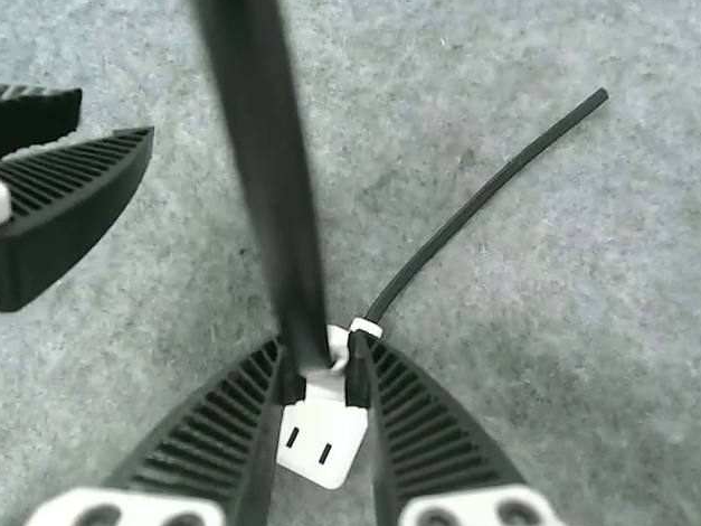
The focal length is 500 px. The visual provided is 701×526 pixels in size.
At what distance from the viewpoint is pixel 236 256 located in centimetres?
21.0

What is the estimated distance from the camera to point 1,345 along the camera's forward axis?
215 millimetres

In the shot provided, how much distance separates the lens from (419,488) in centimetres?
8.1

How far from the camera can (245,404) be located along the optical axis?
10.0 cm

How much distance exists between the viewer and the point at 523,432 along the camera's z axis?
0.579ft

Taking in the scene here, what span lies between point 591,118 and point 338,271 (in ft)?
0.393

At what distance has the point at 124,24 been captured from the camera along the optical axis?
0.822 ft

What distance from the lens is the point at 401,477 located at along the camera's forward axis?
83 mm

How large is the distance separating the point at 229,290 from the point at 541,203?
0.129m

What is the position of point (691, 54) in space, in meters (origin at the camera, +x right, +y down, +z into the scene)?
(0.140, -0.085, 0.203)

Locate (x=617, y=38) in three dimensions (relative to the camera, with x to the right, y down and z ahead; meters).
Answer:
(0.112, -0.094, 0.210)

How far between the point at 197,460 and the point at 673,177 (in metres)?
0.195

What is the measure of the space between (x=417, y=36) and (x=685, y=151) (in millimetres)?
120

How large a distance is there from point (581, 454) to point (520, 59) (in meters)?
0.158

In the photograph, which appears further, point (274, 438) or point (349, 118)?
point (349, 118)

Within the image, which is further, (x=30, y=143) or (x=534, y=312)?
(x=534, y=312)

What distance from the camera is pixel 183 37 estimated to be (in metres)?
0.242

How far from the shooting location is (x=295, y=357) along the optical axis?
112 millimetres

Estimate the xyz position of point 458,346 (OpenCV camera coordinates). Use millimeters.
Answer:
(41, 31, 187)

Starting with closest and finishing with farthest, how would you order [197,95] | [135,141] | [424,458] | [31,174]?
[424,458], [31,174], [135,141], [197,95]

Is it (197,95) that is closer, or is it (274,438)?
(274,438)

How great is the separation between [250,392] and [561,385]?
122 millimetres

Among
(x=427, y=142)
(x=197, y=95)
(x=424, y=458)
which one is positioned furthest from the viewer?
(x=197, y=95)
